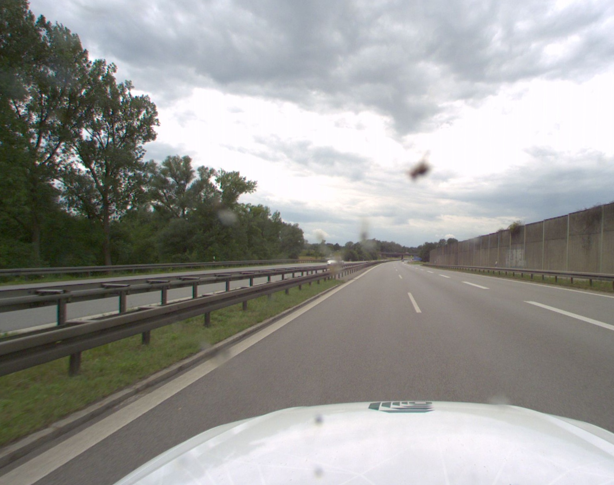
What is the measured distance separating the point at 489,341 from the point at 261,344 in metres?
4.14

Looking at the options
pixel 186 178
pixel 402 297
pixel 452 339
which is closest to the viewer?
pixel 452 339

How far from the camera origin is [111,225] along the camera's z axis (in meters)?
65.8

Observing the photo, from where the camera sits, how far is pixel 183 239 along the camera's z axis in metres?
83.4

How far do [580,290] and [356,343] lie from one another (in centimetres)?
1474

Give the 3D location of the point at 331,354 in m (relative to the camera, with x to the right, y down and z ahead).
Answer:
(0.44, 1.77, 6.26)

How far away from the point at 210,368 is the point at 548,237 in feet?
86.6

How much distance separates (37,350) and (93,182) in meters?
68.0

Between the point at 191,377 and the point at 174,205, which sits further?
the point at 174,205

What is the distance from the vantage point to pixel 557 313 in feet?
29.8

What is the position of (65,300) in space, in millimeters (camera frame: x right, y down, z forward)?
(-3576, 903, 7018)

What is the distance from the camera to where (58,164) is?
60.3 m

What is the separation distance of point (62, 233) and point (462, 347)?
2524 inches

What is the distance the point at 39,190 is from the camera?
5515 centimetres

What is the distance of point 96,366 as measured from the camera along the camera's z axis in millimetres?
5730

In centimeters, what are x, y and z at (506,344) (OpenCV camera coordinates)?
(346, 175, 610)

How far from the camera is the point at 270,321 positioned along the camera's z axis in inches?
378

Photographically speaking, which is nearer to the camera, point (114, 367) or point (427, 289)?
point (114, 367)

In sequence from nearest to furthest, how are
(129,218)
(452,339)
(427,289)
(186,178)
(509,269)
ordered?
(452,339)
(427,289)
(509,269)
(129,218)
(186,178)

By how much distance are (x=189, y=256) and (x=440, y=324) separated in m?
74.1

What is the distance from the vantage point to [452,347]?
20.2 feet

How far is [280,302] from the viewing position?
1247cm

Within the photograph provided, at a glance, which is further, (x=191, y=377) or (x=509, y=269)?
(x=509, y=269)
